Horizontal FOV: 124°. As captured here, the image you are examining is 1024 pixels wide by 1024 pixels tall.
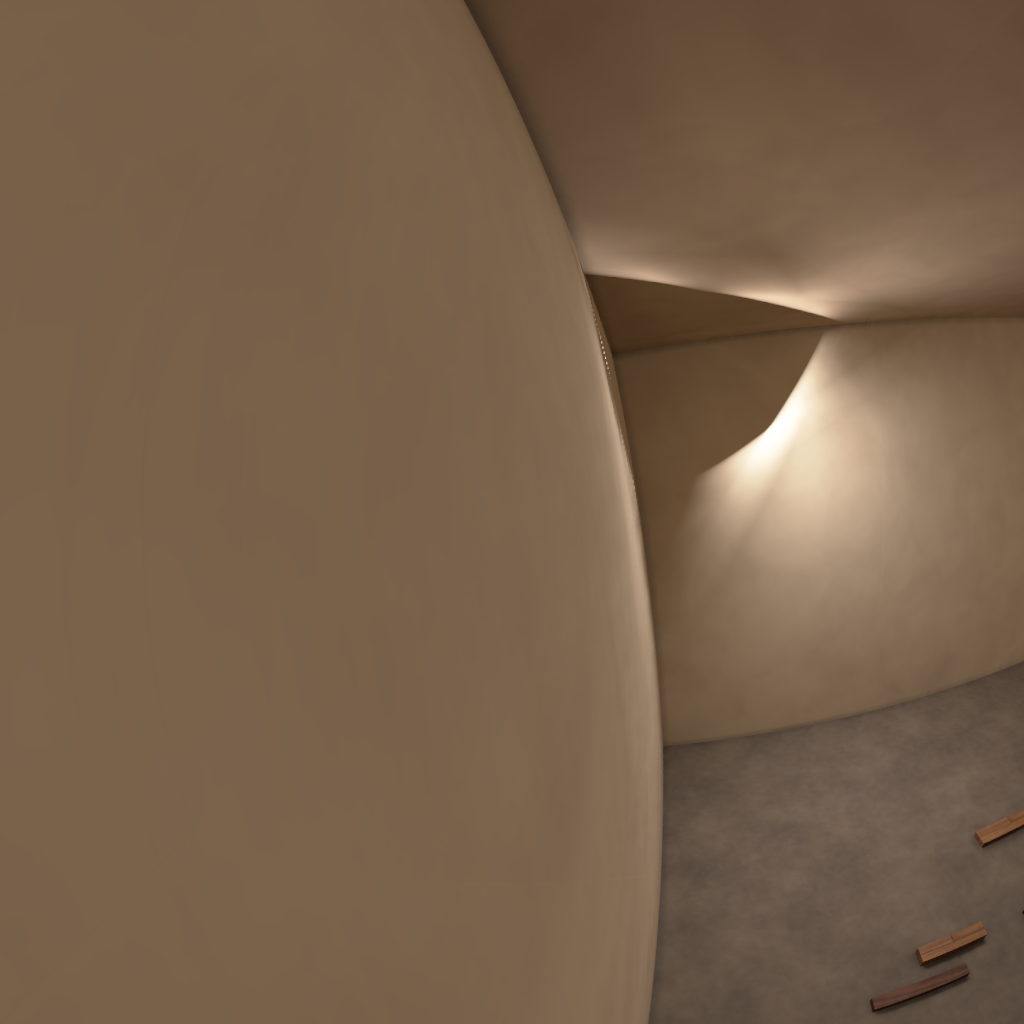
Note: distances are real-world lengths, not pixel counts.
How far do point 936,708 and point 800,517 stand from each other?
5.924 feet

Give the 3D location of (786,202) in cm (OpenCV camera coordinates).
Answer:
(73.4, -82.8, 92.2)

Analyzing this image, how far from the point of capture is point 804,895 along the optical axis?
1303mm

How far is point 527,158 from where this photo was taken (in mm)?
547

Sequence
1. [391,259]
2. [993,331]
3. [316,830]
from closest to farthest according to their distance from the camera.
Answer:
[316,830] < [391,259] < [993,331]

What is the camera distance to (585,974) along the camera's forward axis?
0.743ft

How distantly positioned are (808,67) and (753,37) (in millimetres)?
139

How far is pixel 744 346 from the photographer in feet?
8.027

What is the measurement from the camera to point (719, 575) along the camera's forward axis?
8.704ft

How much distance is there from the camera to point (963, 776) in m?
1.450

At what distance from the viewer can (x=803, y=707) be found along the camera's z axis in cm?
257.1

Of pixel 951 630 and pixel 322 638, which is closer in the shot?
pixel 322 638

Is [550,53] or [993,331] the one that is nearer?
[550,53]

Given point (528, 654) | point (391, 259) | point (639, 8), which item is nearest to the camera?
point (391, 259)

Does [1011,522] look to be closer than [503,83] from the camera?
No

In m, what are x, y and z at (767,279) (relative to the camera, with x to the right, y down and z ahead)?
(1.015, -0.923, 1.528)

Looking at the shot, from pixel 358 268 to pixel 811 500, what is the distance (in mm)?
2969

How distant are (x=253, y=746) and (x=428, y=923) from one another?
0.259 ft

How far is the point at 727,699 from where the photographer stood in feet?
8.906

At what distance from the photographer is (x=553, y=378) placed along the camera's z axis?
0.394 m

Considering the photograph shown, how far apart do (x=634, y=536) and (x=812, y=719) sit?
2.365 meters

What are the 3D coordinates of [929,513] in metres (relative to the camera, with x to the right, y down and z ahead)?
(2.687, 0.010, 2.203)

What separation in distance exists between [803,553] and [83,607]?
3.065 metres
